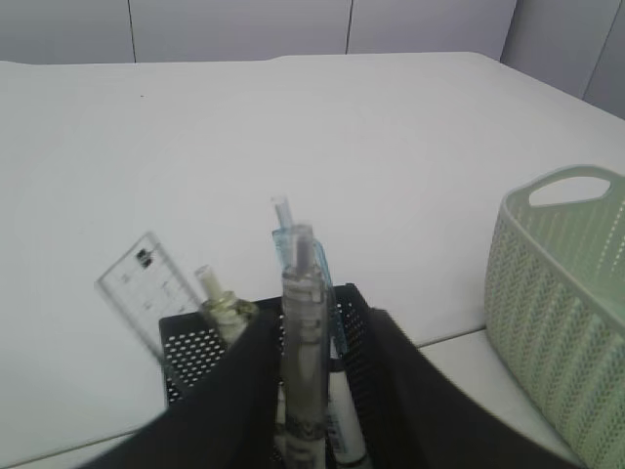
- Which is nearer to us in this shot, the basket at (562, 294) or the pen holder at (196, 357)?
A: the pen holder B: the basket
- A
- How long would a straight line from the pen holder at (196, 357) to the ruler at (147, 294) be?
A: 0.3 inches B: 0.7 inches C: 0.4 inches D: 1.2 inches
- D
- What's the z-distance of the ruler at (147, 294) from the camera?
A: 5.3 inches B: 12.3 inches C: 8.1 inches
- A
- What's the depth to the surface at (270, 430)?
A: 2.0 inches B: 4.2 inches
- B
